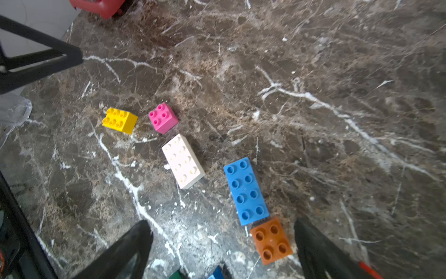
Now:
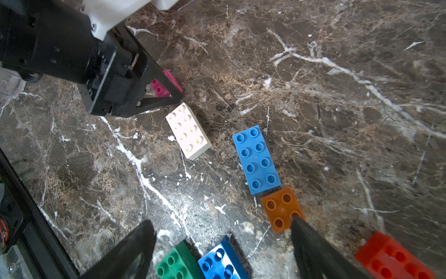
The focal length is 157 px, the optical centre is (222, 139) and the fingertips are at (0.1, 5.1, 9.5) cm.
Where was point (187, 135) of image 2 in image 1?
[182, 165]
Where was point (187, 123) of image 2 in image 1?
[181, 154]
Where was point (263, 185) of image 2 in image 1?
[252, 216]
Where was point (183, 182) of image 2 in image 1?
[177, 211]
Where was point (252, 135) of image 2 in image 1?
[242, 167]
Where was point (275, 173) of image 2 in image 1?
[263, 205]
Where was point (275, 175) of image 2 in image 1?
[263, 207]
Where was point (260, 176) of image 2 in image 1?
[249, 207]
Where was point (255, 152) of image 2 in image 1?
[244, 184]
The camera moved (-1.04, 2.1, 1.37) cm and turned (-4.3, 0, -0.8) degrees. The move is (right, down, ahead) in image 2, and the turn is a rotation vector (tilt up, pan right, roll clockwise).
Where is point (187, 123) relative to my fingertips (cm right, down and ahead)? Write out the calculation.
Match in image 1: (181, 154)
Lens distortion: small, but non-square pixels can throw off triangulation
Depth by eye ≈ 19.9 cm
Right of the camera = (x - centre x) · depth / focal length = (187 - 222) · 19.9 / 157 = -4.4 cm
Down from the camera = (y - centre y) · depth / focal length = (123 - 139) · 19.9 / 157 = -2.0 cm
From the fingertips = (right, down, depth) - fingertips = (-4.4, -2.0, 19.9) - (0.1, 5.1, 9.5) = (-4.5, -7.1, 10.4) cm
Between the fingers? no
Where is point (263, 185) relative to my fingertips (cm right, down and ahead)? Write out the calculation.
Match in image 1: (252, 216)
Lens distortion: small, but non-square pixels can throw off triangulation
Depth by eye ≈ 15.9 cm
Right of the camera ≈ 4.3 cm
Down from the camera ≈ 4.4 cm
From the fingertips = (right, down, depth) - fingertips = (4.3, 4.4, 15.9) - (0.1, 5.1, 9.5) = (4.2, -0.7, 6.4) cm
Between the fingers? no
